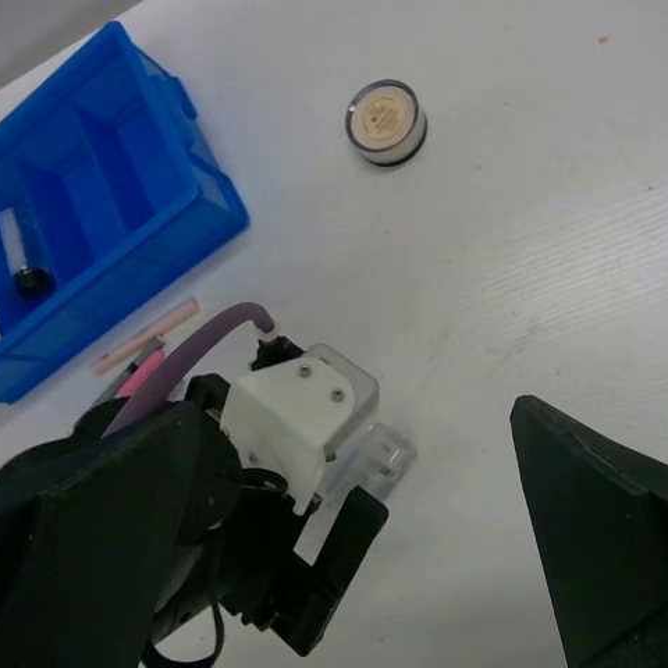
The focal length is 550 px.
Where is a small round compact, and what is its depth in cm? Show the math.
Pixel: (387, 125)
Edges: (367, 87), (404, 160)
Size in the image = √((404 − 367)² + (160 − 87)²) = 82 px
True size ≈ 6.6 cm
Depth = focal length × true size / size in the image = 550 × 6.6 / 82 = 44.3 cm
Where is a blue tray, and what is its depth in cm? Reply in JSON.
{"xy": [102, 166], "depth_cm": 50.2}
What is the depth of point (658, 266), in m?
0.376
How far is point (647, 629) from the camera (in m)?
0.076
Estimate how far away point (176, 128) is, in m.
0.433
